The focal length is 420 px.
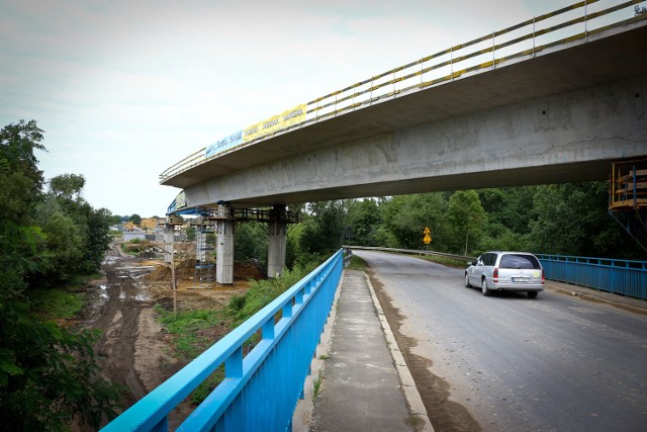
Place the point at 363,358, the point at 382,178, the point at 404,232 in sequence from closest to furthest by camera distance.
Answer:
the point at 363,358 < the point at 382,178 < the point at 404,232

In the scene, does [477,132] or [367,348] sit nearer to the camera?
[367,348]

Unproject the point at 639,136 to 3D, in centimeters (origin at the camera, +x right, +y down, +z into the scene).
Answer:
(874, -221, 1172)

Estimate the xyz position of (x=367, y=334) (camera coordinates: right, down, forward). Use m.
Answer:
(0.88, 2.37, 8.47)

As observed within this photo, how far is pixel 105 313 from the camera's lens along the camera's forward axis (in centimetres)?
2394

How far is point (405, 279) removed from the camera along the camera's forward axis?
21.4 metres

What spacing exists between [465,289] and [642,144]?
795 centimetres

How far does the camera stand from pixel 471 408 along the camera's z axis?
16.8 ft

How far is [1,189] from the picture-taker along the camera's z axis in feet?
57.9

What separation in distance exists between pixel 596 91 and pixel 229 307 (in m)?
17.8

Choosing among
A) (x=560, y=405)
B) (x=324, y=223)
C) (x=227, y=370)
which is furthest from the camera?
(x=324, y=223)

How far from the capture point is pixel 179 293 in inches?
1226

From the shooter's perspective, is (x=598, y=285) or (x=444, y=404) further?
(x=598, y=285)

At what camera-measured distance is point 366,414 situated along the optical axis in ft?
14.9

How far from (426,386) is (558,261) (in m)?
18.5

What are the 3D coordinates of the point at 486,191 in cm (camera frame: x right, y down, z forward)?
(2588, -385, 6712)

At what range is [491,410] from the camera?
505cm

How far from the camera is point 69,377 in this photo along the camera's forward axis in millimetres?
5379

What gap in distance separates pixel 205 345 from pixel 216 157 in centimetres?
1251

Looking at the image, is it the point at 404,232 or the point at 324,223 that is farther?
the point at 404,232

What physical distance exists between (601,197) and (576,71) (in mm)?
14004

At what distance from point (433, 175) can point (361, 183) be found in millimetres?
3726

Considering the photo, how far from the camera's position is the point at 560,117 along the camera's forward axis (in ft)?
43.1
